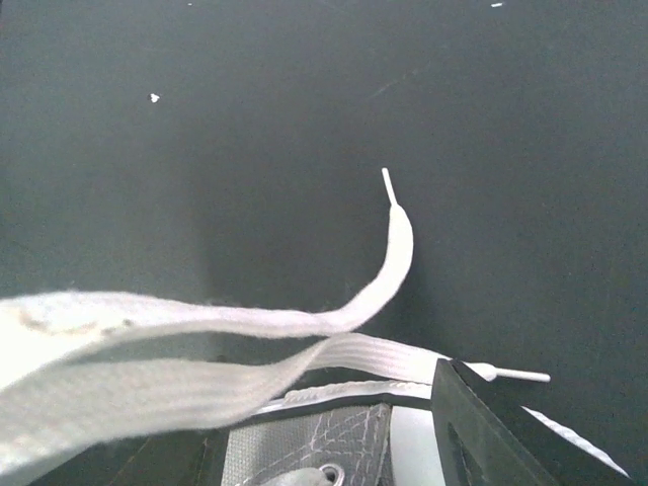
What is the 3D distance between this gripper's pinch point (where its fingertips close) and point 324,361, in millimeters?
40

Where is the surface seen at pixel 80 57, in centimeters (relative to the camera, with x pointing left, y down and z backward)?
(16.1, -12.6, -26.3)

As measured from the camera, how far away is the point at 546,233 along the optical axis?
6.04 inches

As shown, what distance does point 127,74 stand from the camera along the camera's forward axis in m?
0.246

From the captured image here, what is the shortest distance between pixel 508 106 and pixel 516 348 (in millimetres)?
115

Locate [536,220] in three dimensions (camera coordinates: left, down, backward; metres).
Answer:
(-0.086, -0.010, -0.157)

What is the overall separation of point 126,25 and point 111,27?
1.1 cm

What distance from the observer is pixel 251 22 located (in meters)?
0.251

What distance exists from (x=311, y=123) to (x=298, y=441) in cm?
14.8

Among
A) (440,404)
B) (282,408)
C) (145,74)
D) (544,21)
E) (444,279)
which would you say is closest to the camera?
(440,404)

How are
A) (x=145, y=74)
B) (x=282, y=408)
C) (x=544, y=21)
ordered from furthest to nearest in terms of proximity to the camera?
(x=145, y=74), (x=544, y=21), (x=282, y=408)

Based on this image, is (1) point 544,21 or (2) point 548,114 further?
(1) point 544,21

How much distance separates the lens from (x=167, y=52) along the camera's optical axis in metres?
0.250

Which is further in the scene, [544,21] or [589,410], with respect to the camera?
[544,21]

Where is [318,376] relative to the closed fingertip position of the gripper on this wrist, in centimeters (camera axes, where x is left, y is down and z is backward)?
(0.3, 1.3, -4.4)

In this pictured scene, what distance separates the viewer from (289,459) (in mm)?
108

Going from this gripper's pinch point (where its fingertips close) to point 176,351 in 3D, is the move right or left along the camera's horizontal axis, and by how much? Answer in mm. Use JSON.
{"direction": "left", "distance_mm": 59}

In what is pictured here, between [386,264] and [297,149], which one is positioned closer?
[386,264]

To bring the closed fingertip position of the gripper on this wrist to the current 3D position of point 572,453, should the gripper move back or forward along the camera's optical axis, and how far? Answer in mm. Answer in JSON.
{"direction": "back", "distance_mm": 42}

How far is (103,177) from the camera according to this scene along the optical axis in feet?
0.677

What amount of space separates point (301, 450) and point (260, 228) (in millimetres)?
94

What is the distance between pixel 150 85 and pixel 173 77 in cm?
1.5

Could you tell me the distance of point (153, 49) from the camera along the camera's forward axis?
0.835 feet

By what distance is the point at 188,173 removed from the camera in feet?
0.649

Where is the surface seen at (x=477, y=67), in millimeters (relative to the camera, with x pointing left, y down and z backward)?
(-80, -90, -201)

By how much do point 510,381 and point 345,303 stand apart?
0.062m

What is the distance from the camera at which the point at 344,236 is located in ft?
0.548
